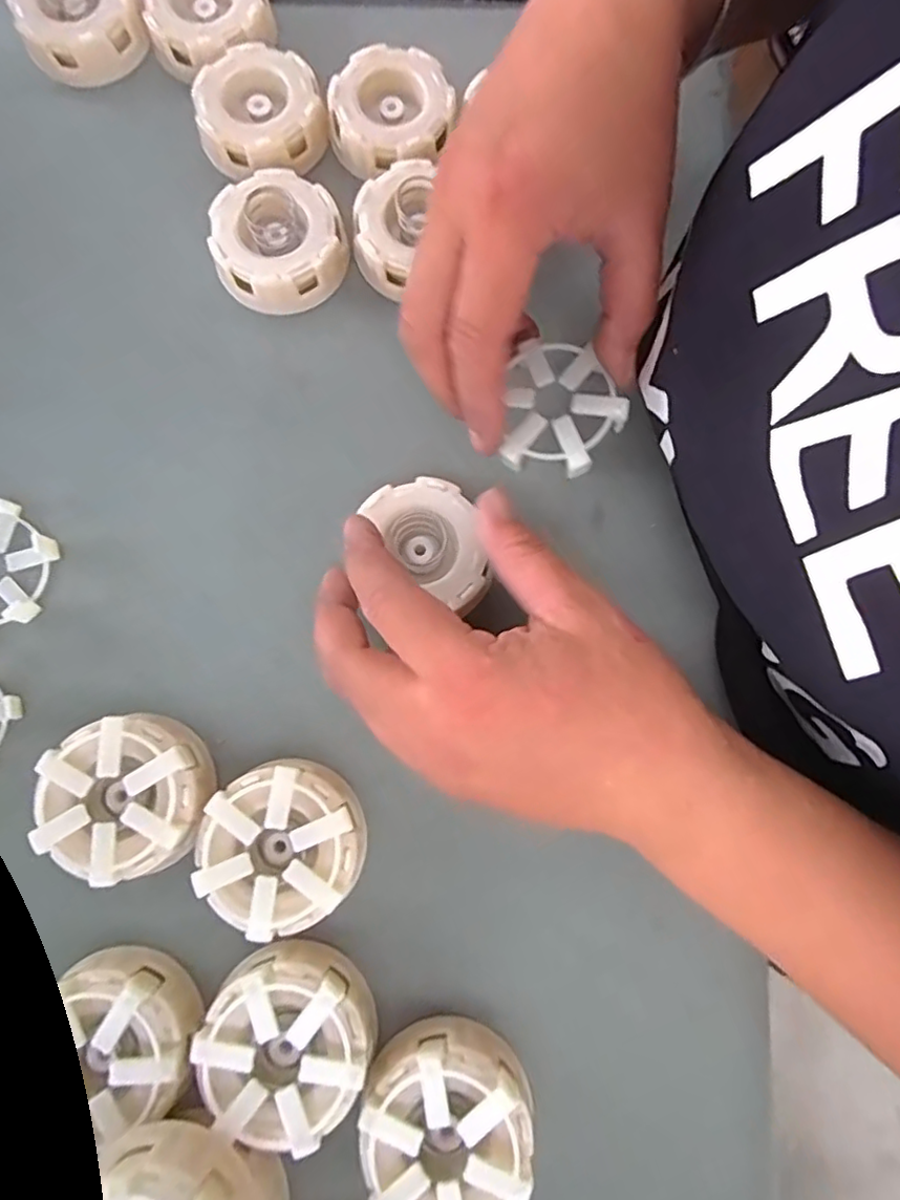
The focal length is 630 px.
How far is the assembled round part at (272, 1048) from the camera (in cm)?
23.4
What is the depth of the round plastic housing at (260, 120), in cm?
31.5
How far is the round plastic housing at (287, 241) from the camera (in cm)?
29.7
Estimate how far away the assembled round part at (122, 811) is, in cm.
24.9
